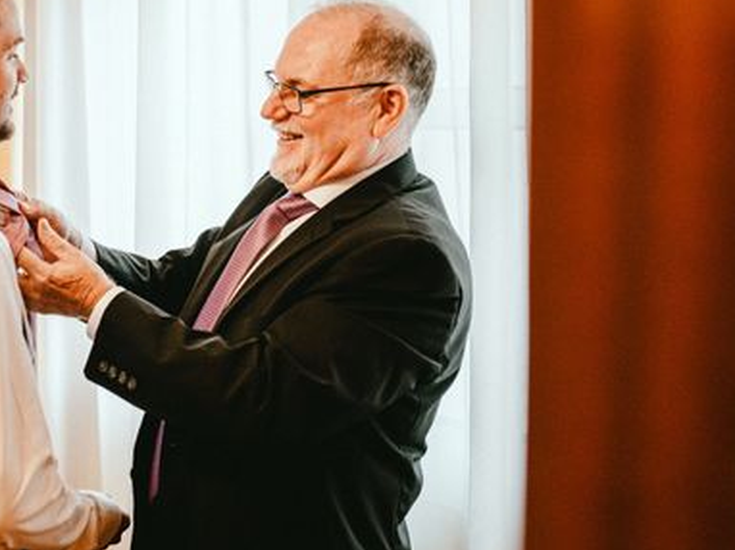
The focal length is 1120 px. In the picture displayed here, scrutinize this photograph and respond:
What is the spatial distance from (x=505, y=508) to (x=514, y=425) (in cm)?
13

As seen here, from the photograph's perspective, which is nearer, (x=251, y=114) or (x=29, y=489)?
(x=29, y=489)

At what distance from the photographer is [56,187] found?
247 centimetres

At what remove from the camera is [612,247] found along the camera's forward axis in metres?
1.41

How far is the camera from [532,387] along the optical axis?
1.48 meters

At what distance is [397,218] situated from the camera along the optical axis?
4.90 ft

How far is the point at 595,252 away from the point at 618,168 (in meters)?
0.11

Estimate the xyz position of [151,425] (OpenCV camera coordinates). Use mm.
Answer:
(-319, 222, 1636)

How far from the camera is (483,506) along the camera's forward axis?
5.65 feet

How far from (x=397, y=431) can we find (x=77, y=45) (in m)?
1.30

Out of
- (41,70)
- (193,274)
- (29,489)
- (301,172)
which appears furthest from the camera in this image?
(41,70)

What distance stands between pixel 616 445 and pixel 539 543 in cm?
18

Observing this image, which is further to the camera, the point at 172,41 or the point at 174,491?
the point at 172,41

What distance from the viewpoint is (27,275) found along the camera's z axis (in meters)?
1.48

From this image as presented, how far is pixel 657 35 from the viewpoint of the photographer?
136 centimetres

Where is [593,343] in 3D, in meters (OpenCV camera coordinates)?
(0.29, 0.09, 1.43)

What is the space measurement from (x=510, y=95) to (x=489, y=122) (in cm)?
5

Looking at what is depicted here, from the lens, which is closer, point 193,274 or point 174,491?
point 174,491

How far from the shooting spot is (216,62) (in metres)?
2.16

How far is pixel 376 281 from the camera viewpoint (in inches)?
56.5

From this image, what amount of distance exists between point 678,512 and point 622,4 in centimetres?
62

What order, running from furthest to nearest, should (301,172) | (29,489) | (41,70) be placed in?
(41,70) > (301,172) > (29,489)

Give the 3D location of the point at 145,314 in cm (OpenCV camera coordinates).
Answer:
(-29, 5, 145)
